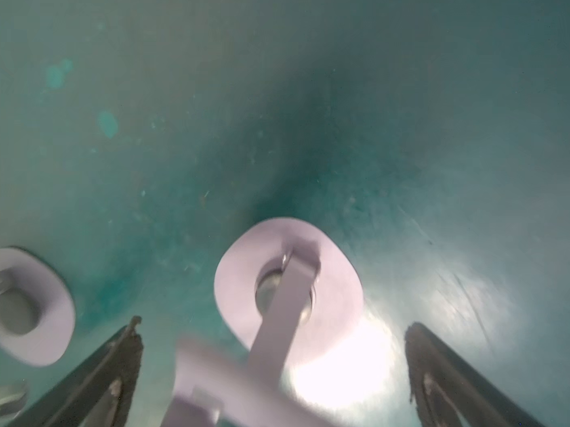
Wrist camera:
Question: The bare lilac stand at pixel <287, 283> sideways from the fingers: how far?
Answer: 0.3 inches right

Question: Please estimate how far the bare lilac stand at pixel <287, 283> lies ahead of the gripper tips along its pointing axis.
Answer: About 1.6 inches

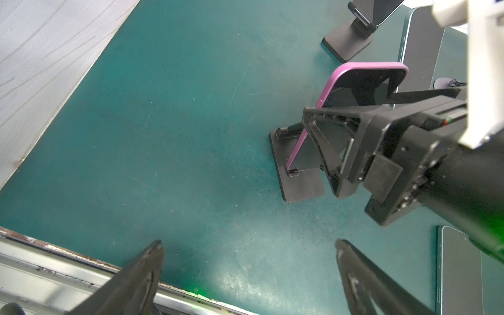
Question: The purple phone at pixel <360, 83> sideways from the fingers: how far?
Answer: 3.6 inches right

Question: Please estimate how far the purple phone at pixel <360, 83> lies ahead of the gripper tips along its pointing axis.
Answer: About 3.4 inches

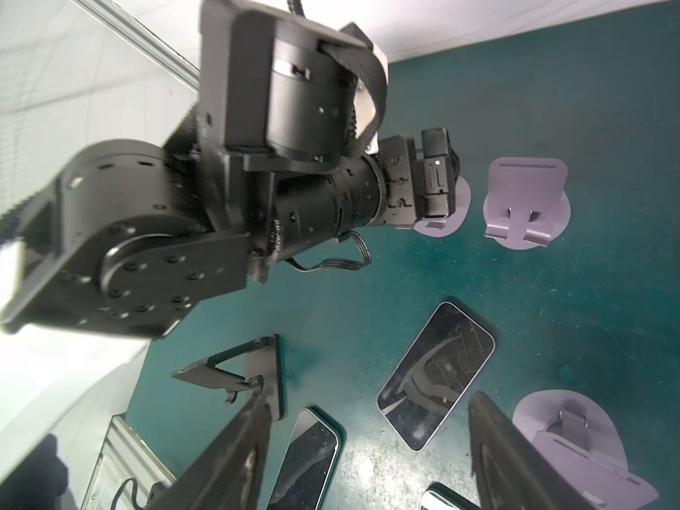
Question: The lilac stand at pixel <577, 455> sideways from the fingers: how far?
Answer: 5.0 inches right

Question: Please estimate how far the lilac stand at pixel <577, 455> lies ahead of the gripper tips along its pointing axis.
Answer: About 1.5 inches

